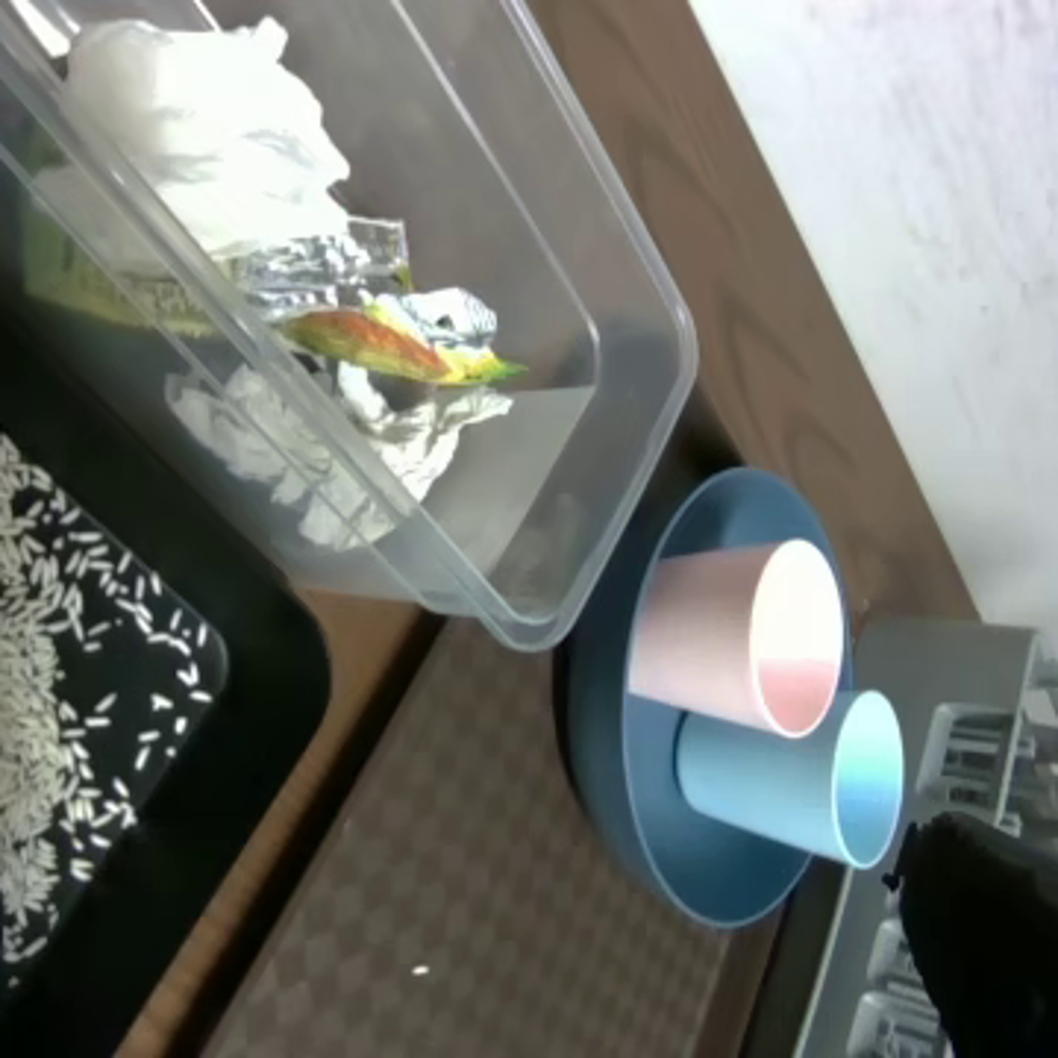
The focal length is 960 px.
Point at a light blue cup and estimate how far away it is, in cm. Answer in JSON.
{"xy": [809, 792], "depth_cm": 39.7}
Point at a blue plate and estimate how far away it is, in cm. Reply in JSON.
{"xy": [724, 871], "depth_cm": 44.4}
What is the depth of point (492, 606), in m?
0.243
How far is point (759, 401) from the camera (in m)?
0.541
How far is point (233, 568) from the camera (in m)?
0.280
